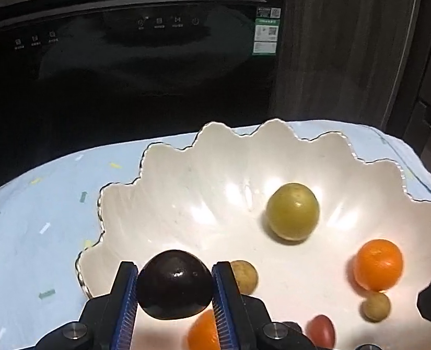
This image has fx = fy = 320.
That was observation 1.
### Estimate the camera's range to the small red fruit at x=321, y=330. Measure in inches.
7.6in

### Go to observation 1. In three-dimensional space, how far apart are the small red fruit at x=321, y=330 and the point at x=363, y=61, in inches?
21.7in

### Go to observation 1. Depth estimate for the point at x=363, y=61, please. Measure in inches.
22.4in

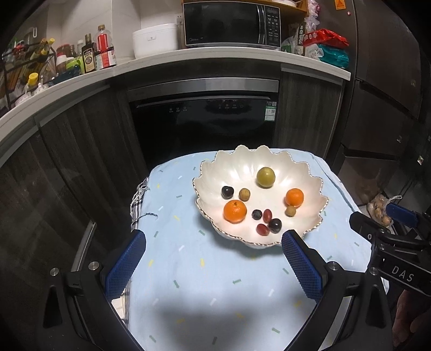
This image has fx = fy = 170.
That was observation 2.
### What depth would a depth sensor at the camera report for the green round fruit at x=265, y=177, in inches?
14.7in

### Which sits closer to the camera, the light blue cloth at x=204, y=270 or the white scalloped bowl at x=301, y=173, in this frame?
the light blue cloth

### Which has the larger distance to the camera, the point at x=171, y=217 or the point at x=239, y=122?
the point at x=239, y=122

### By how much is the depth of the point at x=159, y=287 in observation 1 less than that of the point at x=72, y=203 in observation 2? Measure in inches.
8.3in

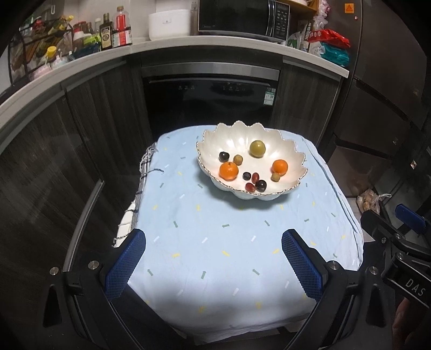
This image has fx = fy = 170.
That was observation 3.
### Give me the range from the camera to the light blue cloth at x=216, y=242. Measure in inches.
11.9in

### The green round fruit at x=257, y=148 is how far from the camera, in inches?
17.4in

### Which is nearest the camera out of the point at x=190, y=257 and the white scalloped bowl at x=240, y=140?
the point at x=190, y=257

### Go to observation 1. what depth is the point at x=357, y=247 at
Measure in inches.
10.6in

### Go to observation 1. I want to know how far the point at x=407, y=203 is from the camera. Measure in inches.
9.9in

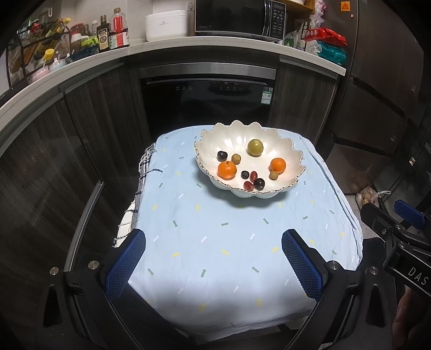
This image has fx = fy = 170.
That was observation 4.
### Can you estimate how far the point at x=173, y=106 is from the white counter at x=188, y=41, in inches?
12.3in

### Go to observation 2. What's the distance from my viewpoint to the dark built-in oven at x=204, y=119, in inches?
23.9in

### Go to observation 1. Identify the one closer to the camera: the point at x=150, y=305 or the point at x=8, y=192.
the point at x=150, y=305

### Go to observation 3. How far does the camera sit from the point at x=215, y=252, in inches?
11.3in

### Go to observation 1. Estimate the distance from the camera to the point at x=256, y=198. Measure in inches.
11.7in

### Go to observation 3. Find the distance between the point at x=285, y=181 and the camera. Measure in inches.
15.3in

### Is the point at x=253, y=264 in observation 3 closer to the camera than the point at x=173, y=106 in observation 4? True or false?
true

